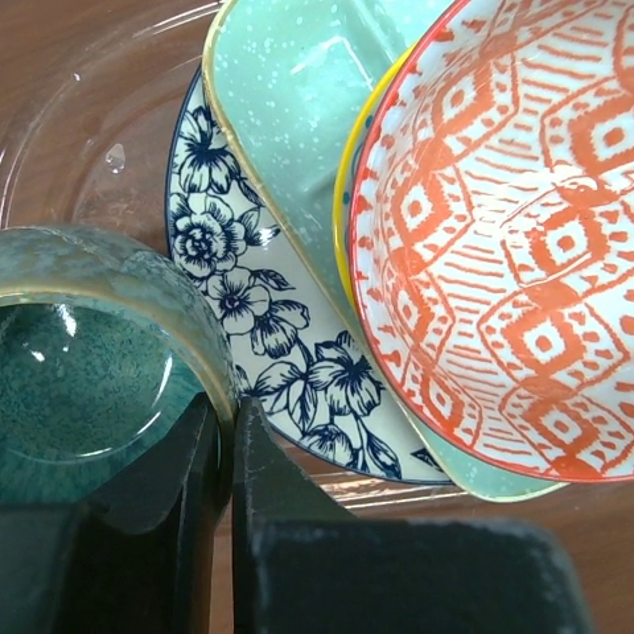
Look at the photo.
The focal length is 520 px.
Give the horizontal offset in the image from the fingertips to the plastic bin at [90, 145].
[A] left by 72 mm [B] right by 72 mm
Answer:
[A] left by 72 mm
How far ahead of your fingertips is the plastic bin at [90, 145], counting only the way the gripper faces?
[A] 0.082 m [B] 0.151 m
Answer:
[B] 0.151 m
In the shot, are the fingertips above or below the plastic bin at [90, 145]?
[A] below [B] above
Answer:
[A] below
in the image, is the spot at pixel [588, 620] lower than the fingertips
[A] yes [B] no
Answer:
[A] yes
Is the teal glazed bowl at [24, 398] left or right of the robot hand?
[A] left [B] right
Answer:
[A] left
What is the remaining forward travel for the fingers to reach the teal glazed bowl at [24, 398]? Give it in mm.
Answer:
6 mm
